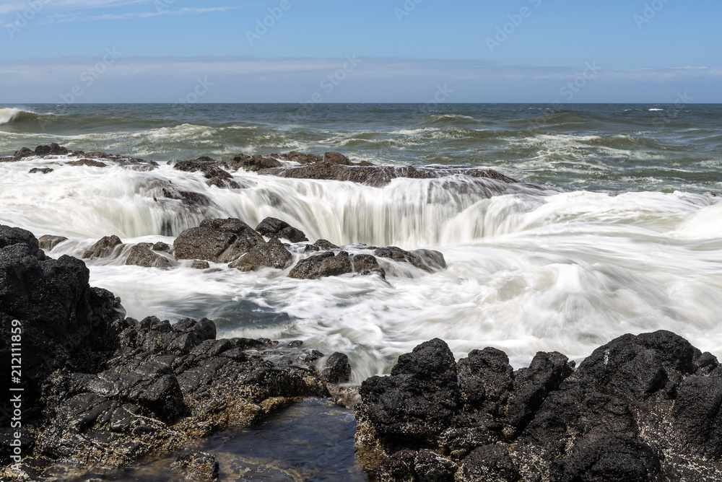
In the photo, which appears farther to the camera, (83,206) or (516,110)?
(516,110)

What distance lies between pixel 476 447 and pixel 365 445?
650 mm

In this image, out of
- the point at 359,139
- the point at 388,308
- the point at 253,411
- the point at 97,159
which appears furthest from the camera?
the point at 359,139

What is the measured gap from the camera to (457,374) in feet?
12.7

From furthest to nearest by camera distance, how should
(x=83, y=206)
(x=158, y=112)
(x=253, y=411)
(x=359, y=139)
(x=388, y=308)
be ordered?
(x=158, y=112)
(x=359, y=139)
(x=83, y=206)
(x=388, y=308)
(x=253, y=411)

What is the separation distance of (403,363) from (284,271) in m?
3.80

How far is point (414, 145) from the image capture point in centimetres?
2556

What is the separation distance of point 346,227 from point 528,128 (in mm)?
27934

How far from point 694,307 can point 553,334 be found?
6.76 feet

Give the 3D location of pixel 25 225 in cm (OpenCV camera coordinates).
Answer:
(-516, -24, 941)

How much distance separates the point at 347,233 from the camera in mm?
11430

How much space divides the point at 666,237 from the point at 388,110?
54.2m

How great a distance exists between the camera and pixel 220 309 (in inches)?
246

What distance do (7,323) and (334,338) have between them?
2604 millimetres

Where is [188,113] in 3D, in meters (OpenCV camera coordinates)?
(-16.24, -11.97, 57.47)

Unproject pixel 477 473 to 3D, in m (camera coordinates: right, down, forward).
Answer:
(0.61, 1.22, 3.21)

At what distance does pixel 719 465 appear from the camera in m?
3.16

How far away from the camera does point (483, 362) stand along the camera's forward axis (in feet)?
12.9

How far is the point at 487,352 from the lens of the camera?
398 cm

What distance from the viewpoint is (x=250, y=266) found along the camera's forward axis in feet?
25.0

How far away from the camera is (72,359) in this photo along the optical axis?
4.39 m

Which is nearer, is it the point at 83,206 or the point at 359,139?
the point at 83,206

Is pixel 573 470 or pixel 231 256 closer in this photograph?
pixel 573 470
